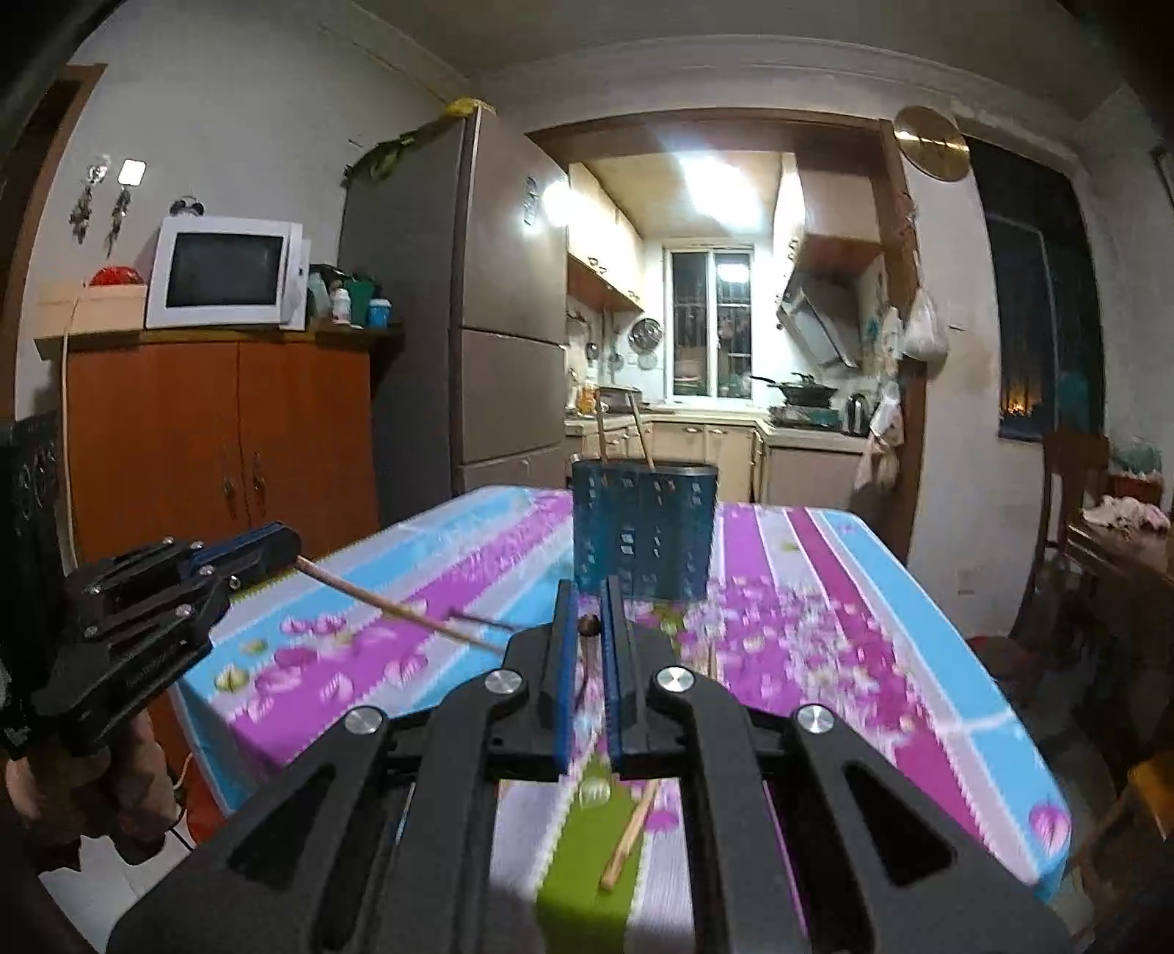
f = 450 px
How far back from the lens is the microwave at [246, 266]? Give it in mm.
652 mm
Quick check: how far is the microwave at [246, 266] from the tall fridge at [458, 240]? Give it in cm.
54.9 cm
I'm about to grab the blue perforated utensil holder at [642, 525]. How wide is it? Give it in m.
0.143 m
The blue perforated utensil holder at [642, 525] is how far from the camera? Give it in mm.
436 mm
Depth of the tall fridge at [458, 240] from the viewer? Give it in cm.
100.9 cm
